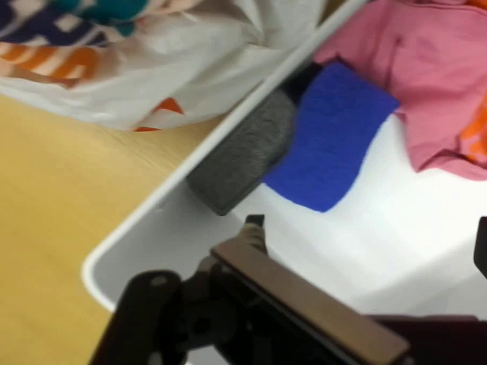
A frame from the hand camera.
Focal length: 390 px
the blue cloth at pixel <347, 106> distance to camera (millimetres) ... 306
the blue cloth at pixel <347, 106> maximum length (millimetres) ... 122
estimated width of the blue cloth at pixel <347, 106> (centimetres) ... 6
